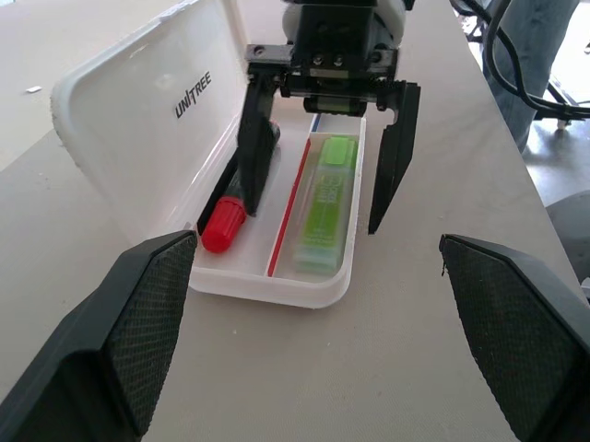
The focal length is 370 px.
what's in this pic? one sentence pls A black robot gripper is poised over an open white case with pens in it on a light grey table, seen from between another gripper's dark fingers.
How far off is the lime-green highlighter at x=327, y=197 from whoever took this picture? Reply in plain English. The camera is separated from the lime-green highlighter at x=327, y=197 by 20.9 cm.
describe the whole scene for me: An open white case marked UNITREE sits on a pale grey table, holding a red-capped marker and a green highlighter. A second black robot gripper reaches over the case from above, and the dark fingers of the camera's own gripper show at the lower left and right. Some dark cables and what looks like a denim-clad leg are visible at the upper right.
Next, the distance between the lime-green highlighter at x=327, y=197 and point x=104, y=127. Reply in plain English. The distance of the lime-green highlighter at x=327, y=197 from point x=104, y=127 is about 11.8 cm.
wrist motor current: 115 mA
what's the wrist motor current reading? The wrist motor current is 115 mA.
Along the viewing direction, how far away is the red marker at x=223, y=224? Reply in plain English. The red marker at x=223, y=224 has a depth from the camera of 19.2 cm.
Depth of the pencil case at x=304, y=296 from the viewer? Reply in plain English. By my estimate, the pencil case at x=304, y=296 is 16.7 cm from the camera.
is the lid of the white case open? Yes, it's open.
